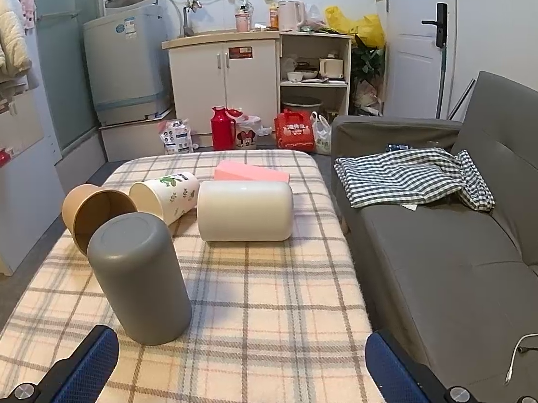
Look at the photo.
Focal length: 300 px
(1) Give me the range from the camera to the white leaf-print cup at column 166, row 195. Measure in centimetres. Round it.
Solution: 35
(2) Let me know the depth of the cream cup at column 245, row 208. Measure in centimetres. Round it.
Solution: 32
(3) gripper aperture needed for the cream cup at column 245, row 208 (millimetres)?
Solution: 69
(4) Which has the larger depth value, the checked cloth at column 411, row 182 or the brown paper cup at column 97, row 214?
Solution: checked cloth
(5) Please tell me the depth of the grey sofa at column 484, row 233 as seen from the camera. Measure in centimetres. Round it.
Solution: 65
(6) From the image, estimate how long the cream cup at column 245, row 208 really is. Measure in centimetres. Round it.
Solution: 10
